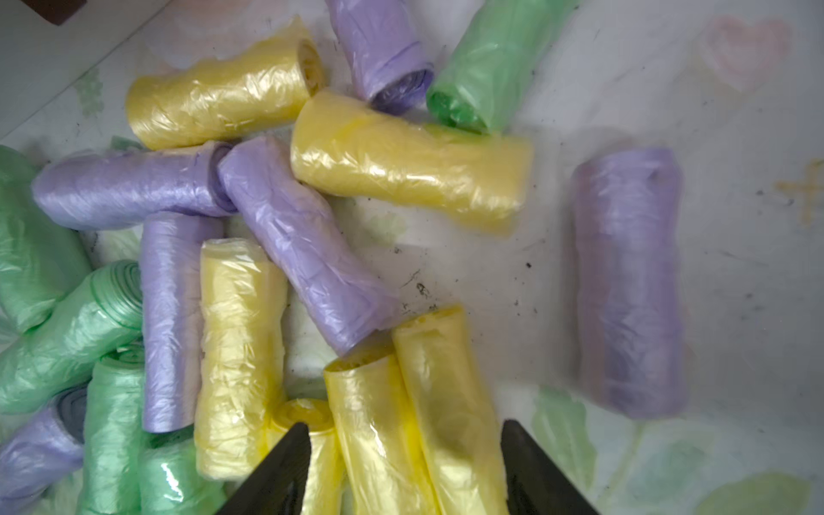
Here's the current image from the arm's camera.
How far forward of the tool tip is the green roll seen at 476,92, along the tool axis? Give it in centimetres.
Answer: 7.1
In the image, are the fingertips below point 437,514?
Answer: no
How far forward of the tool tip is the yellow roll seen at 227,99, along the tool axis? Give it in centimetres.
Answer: 9.3
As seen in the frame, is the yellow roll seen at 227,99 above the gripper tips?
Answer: yes
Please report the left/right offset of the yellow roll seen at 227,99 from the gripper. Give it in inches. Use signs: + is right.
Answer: -3.4
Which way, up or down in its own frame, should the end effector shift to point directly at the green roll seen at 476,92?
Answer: up
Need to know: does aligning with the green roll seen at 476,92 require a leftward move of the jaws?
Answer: no
